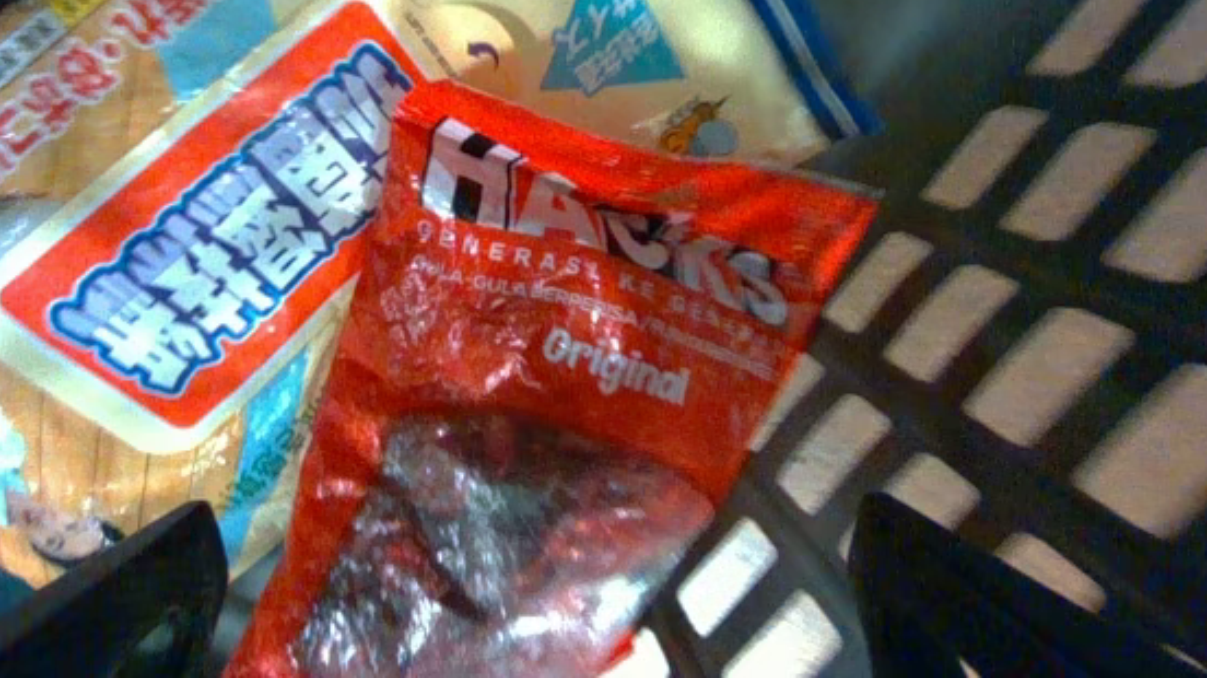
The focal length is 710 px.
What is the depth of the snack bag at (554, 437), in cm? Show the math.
Real size ≈ 8.6 cm
Edges: (331, 370), (728, 490)
Size in pixels = √((728 − 331)² + (490 − 370)²) = 415 px
Depth = focal length × real size ÷ size in pixels = 710 × 8.6 ÷ 415 = 14.7 cm
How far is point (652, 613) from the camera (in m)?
0.159
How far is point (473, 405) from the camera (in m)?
0.138
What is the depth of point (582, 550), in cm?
14.1
